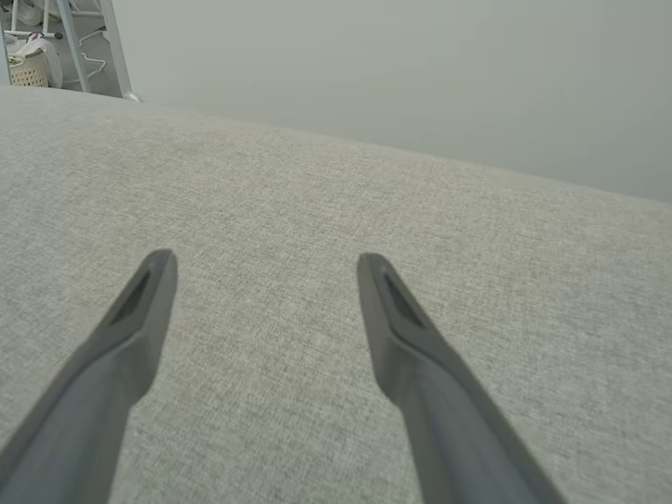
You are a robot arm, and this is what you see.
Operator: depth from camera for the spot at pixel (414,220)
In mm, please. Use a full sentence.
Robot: From the viewpoint of this photo, the spot at pixel (414,220) is 228 millimeters away.
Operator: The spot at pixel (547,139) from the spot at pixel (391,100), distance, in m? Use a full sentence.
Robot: The spot at pixel (391,100) lies at a distance from the spot at pixel (547,139) of about 0.149 meters.
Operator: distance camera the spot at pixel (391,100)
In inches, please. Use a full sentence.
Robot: From the lens, the spot at pixel (391,100) is about 19.3 inches away.
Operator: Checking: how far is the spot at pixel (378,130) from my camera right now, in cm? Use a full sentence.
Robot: Looking through the camera, the spot at pixel (378,130) is about 51.7 centimeters away.
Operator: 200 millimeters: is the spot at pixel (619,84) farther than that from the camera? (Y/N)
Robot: Y.
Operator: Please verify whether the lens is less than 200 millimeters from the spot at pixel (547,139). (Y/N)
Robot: N.
